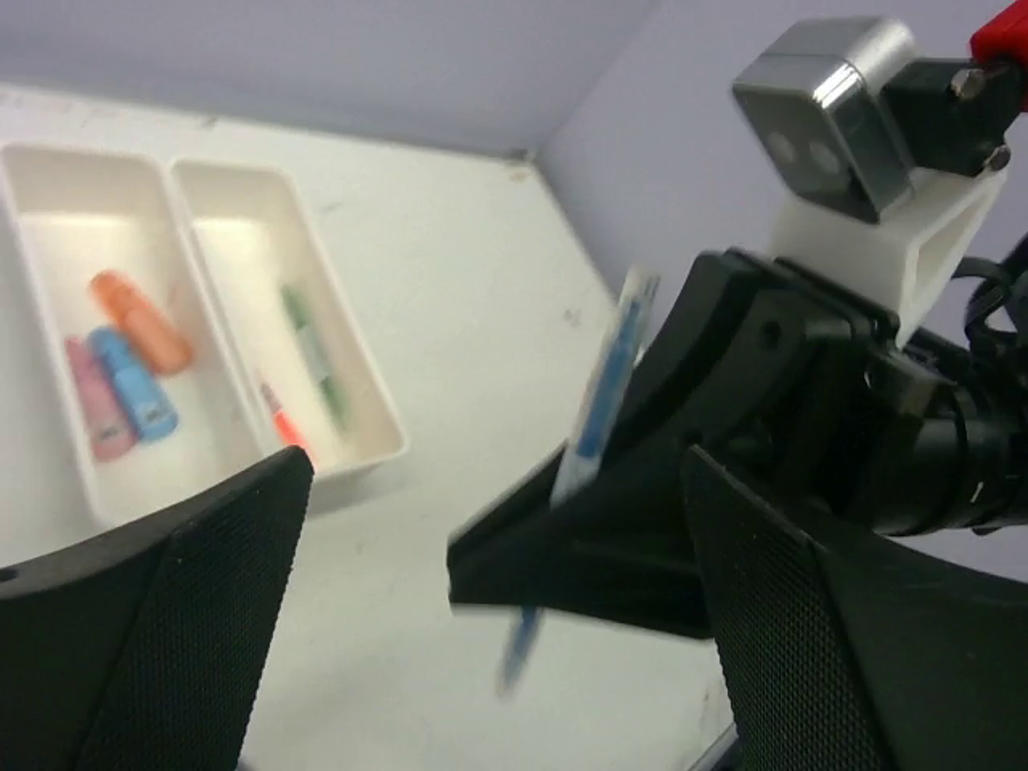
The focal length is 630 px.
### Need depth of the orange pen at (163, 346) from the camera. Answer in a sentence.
From where the picture was taken, the orange pen at (163, 346) is about 42.5 cm away.

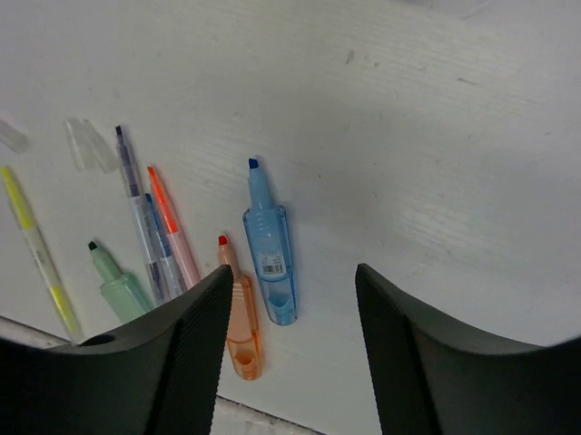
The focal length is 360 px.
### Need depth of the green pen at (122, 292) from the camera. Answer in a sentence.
From where the picture was taken, the green pen at (122, 292) is about 25.7 cm away.

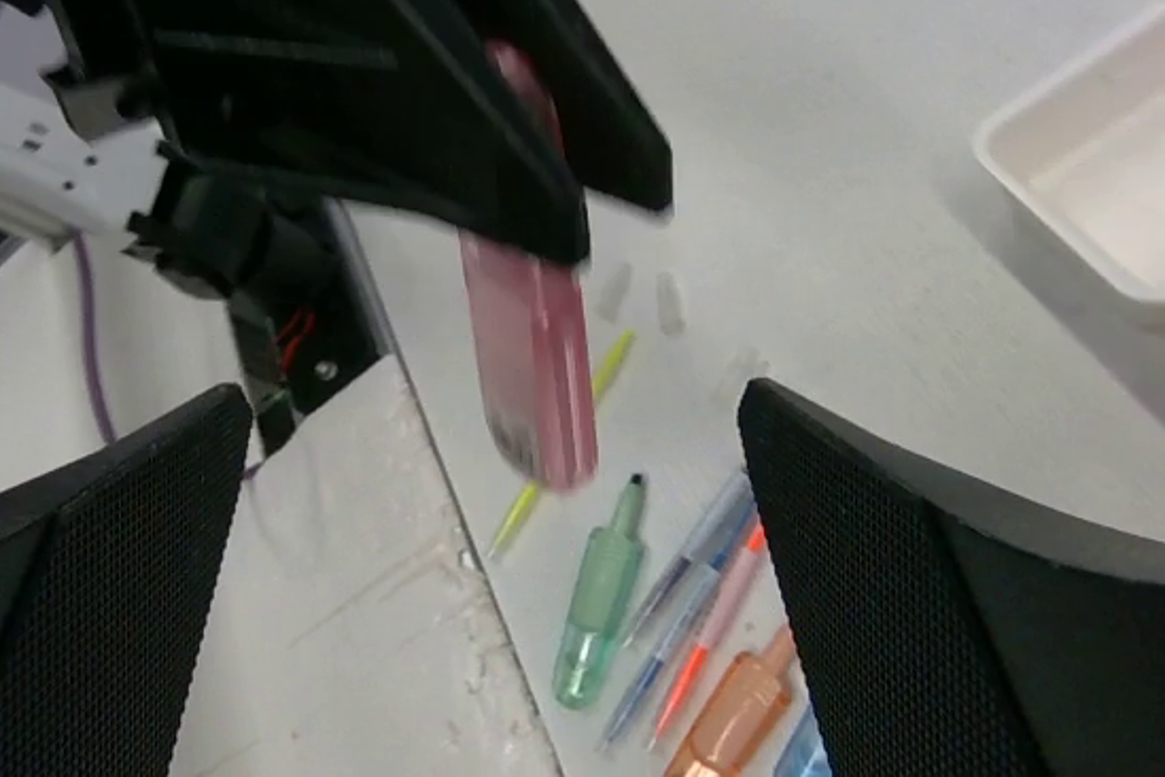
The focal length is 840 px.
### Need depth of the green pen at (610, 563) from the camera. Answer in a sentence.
From where the picture was taken, the green pen at (610, 563) is about 40.7 cm away.

